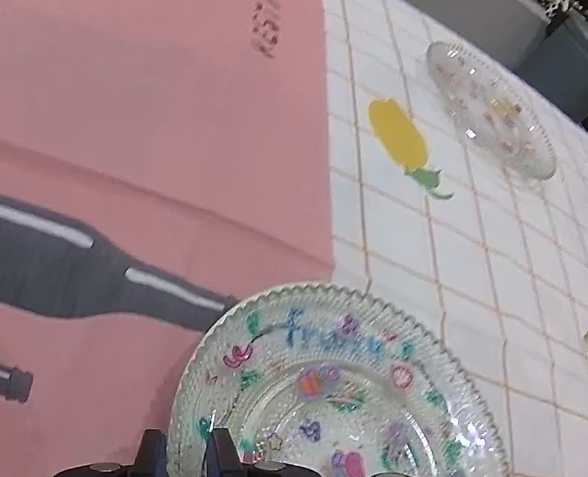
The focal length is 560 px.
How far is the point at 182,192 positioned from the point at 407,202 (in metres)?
0.141

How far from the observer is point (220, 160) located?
25.6cm

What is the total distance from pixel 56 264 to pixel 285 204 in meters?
0.114

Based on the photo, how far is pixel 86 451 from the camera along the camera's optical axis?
15.5cm

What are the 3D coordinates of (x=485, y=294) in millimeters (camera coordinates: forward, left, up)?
(312, -112, -30)

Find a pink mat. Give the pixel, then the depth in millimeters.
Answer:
(78, 95), 236 millimeters

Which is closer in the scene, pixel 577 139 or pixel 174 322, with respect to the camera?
pixel 174 322

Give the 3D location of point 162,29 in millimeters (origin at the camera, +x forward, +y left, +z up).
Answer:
(294, 69, 120)

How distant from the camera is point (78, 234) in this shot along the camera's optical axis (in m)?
0.196

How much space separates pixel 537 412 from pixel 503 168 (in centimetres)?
20.4

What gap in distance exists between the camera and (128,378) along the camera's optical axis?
0.577 ft

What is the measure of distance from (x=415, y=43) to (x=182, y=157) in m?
0.307

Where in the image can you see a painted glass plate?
[348, 401]

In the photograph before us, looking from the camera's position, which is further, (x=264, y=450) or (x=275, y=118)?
(x=275, y=118)

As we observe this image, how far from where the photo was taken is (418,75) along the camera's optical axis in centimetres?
42.9

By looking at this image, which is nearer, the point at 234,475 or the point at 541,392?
the point at 234,475

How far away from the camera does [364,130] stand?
337mm

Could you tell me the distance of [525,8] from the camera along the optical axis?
144.0cm

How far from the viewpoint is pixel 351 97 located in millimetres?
352
